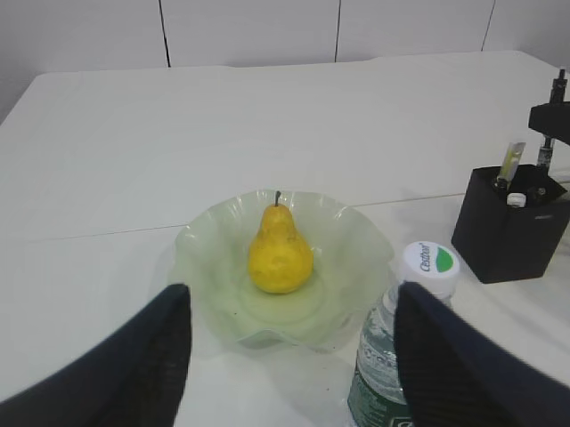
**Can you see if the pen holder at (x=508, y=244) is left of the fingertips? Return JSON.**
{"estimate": false}

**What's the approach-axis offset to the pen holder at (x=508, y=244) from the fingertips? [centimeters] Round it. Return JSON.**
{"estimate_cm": 29}

